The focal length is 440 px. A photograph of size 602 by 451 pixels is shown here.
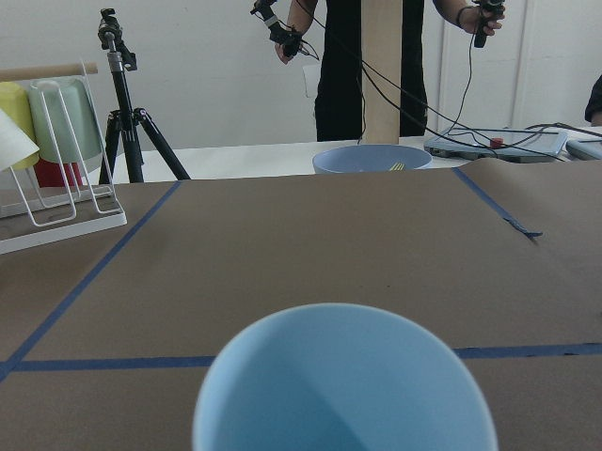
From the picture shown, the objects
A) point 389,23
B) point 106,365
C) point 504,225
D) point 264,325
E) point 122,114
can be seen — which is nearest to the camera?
point 264,325

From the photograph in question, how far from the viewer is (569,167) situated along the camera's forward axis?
23.76 inches

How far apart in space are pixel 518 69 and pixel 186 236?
2467 mm

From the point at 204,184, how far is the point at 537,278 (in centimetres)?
44.3

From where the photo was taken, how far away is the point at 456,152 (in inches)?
41.41

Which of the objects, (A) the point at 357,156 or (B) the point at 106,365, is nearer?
(B) the point at 106,365

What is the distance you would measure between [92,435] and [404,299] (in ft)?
0.722

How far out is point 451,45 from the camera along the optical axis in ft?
7.623

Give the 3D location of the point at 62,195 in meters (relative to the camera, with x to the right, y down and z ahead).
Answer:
(-0.313, -0.042, 0.571)

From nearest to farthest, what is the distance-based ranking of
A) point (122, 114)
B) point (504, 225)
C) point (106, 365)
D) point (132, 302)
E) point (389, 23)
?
point (106, 365)
point (132, 302)
point (504, 225)
point (122, 114)
point (389, 23)

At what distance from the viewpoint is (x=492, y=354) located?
0.883 ft

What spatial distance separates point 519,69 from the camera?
93.24 inches

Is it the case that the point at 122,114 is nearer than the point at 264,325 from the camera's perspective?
No

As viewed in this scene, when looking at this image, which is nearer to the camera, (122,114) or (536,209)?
(536,209)

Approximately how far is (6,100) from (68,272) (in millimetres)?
200

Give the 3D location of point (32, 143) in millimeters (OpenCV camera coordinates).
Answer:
(-272, -86, 442)

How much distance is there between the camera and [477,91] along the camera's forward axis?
2.420 meters

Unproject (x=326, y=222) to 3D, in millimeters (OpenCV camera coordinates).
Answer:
(28, -6, 476)

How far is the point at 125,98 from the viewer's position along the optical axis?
0.764 meters

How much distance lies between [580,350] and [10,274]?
0.463 m

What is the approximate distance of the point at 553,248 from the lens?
389 mm

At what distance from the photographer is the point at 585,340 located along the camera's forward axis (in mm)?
276

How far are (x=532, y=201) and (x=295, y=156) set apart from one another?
732 mm
